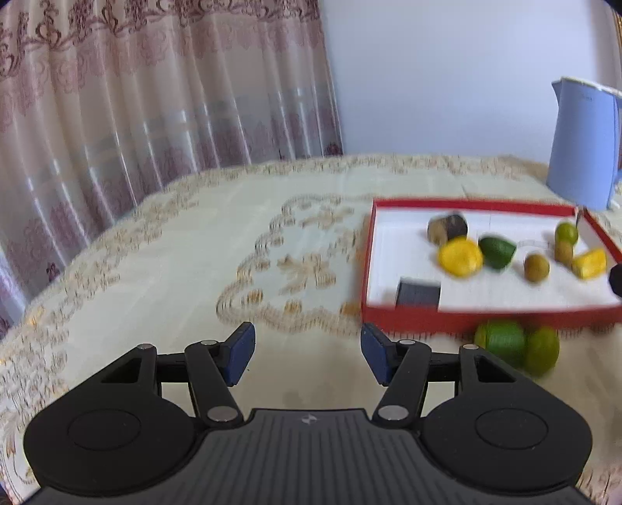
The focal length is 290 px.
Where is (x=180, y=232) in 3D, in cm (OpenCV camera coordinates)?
(-21.1, -4.3, 44.6)

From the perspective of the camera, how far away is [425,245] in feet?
1.028

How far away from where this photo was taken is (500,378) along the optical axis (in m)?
0.070

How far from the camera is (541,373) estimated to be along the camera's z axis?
15.0 cm

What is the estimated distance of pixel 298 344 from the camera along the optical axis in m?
0.232

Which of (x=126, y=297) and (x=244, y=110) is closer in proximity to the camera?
(x=126, y=297)

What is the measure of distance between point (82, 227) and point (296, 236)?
64.1 cm

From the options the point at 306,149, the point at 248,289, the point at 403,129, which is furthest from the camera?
the point at 306,149

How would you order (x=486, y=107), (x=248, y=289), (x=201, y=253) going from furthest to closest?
1. (x=486, y=107)
2. (x=201, y=253)
3. (x=248, y=289)

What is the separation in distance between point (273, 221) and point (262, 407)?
0.938ft

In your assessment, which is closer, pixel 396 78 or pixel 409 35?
pixel 409 35

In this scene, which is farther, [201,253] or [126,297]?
[201,253]

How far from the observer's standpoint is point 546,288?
224mm

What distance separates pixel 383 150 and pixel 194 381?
4.467ft

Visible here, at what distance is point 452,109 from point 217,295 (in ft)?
3.892

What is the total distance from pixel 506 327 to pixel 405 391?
15.7 cm

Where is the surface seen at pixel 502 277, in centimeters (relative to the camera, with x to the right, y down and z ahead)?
(19.8, 2.0, 24.9)

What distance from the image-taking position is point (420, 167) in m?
0.530

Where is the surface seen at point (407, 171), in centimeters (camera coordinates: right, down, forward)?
(19.0, -16.7, 52.1)

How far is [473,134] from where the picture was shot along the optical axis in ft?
3.301

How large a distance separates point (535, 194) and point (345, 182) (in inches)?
14.02

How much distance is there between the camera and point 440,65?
2.974ft

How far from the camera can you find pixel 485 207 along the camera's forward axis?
32.1cm
